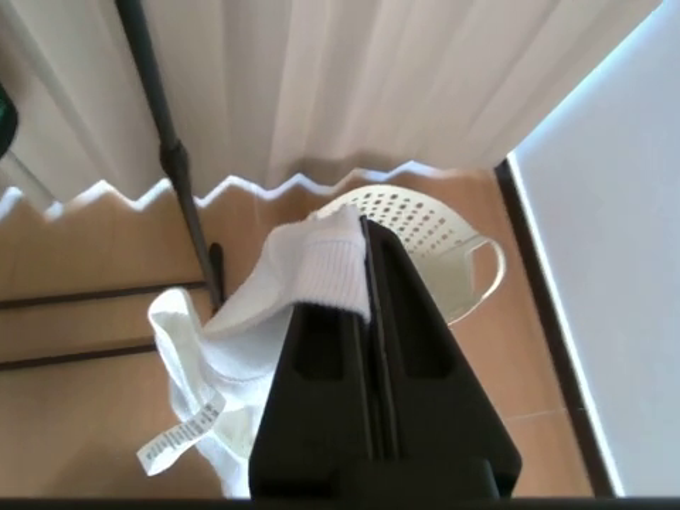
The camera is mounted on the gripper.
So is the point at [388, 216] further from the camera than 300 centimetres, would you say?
Nope.

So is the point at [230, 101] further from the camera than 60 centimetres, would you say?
Yep.

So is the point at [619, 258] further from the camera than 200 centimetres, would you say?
Nope.

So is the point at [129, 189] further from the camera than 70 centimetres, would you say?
Yep.

